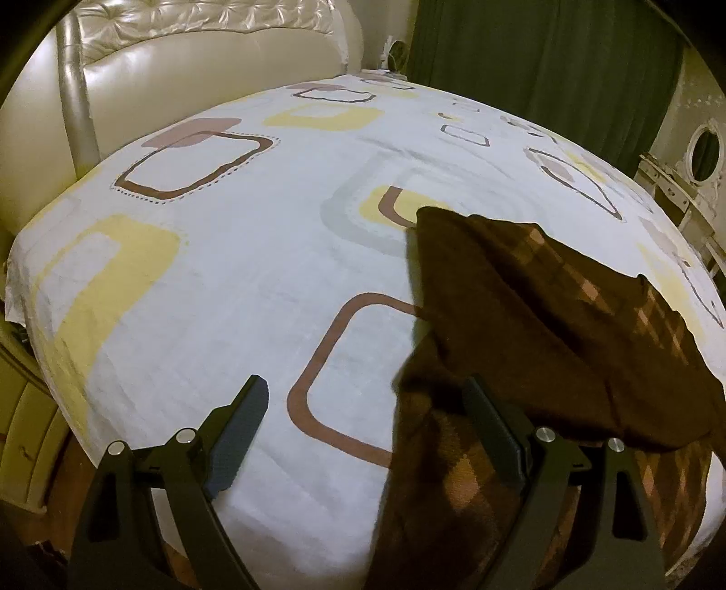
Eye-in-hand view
Q1. How much distance separates the camera from point x=167, y=326?
A1. Around 6 in

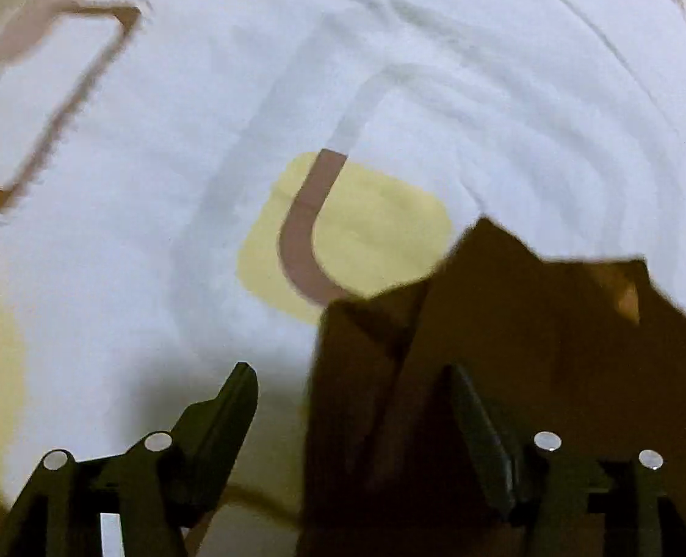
Q2. How much distance separates the camera from point x=481, y=447?
A2. Around 3 in

